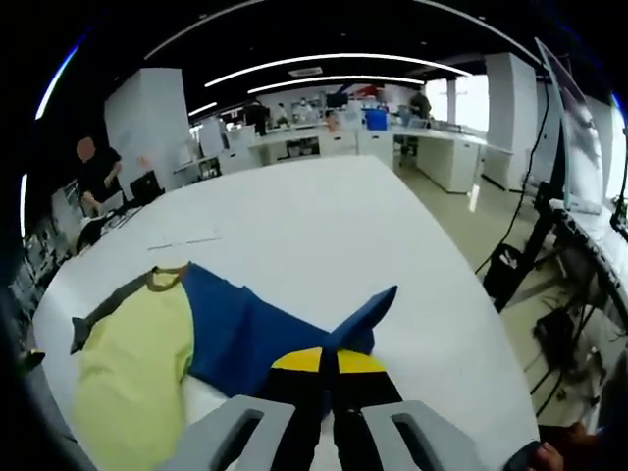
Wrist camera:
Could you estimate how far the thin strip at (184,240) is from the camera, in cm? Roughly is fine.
44 cm
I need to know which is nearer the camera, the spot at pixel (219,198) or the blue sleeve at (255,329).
the blue sleeve at (255,329)
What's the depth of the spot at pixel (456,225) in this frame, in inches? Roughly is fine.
69 in
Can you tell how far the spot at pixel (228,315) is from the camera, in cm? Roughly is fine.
24 cm
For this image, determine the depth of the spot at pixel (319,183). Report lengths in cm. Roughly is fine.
61 cm
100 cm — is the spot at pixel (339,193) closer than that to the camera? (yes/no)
yes
